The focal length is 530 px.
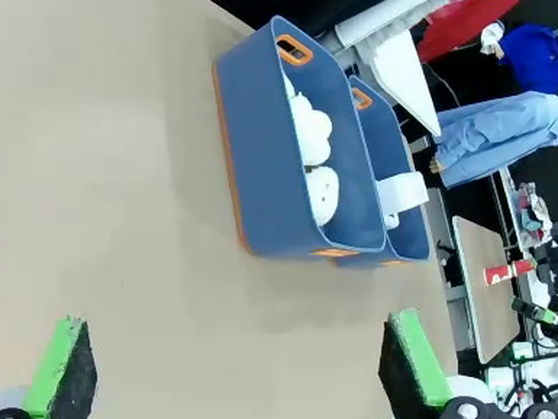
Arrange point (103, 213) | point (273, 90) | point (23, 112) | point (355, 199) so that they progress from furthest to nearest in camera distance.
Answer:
1. point (355, 199)
2. point (273, 90)
3. point (103, 213)
4. point (23, 112)

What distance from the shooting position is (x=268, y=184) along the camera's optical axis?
552 mm

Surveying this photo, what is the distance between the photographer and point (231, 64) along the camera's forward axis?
60.4 centimetres

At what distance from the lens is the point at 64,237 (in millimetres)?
380

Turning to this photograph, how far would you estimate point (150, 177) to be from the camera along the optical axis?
1.572 ft

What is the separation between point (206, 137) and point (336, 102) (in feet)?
0.806

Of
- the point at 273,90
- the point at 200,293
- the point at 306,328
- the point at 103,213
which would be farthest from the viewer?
the point at 306,328

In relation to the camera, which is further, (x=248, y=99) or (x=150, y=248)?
(x=248, y=99)

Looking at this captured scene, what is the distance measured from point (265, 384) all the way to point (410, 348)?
1.481 feet

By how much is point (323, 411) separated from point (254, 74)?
16.38 inches

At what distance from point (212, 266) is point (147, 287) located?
0.095 m

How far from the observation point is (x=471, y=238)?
2154 millimetres

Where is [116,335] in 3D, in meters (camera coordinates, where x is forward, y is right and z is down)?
(0.398, -0.128, 0.102)

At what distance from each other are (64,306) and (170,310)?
0.375 feet

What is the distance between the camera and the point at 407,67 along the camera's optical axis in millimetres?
1650

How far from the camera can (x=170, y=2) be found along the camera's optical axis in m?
0.579

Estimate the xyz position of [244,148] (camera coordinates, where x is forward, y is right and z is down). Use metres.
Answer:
(0.578, -0.038, -0.067)

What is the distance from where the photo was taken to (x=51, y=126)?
1.290 feet

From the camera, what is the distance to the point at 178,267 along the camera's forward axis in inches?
18.94

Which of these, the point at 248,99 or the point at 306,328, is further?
the point at 306,328

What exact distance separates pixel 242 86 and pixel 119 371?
0.344 meters

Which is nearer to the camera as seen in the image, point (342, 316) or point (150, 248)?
point (150, 248)

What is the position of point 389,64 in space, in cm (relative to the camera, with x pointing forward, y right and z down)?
(144.7, 32.0, -41.2)
